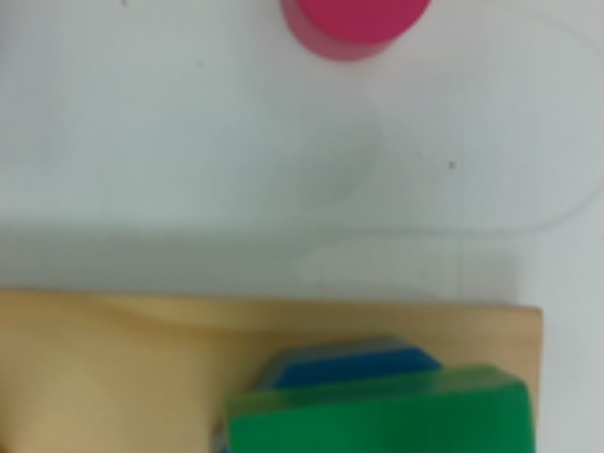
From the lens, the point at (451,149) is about 0.30 meters away.
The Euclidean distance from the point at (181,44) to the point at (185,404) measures 0.09 meters.
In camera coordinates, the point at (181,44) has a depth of 0.29 meters.
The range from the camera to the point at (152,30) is 0.29 meters.
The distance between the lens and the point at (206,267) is 0.29 meters.
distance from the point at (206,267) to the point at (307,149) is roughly 0.04 meters
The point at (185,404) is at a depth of 0.27 meters.
